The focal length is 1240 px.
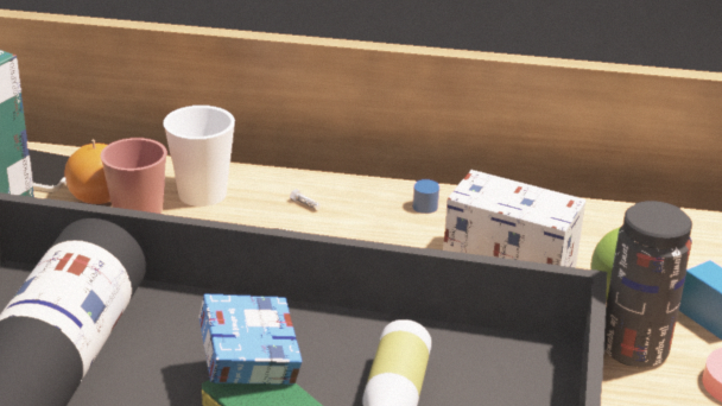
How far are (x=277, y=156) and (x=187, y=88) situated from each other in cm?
13.5

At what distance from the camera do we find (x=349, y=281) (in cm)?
117.9

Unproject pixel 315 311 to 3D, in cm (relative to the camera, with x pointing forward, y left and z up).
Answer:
(118.9, 4.4, -10.4)

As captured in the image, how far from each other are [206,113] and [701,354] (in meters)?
0.58

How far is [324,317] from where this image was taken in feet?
3.87

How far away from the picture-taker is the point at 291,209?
1351 mm

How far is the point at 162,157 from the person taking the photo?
128.9 cm

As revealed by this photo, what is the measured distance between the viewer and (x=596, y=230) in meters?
1.33

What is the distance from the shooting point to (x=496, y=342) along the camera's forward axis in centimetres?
115.6

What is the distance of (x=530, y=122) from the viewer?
4.707ft

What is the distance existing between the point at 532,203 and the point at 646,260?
6.95 inches

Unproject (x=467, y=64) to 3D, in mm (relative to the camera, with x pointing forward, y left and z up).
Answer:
(1409, -120, 156)

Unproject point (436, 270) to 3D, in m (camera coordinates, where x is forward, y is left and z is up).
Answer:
(1.153, -0.070, -0.062)

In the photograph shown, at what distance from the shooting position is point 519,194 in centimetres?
123.6

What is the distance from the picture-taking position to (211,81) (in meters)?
1.47
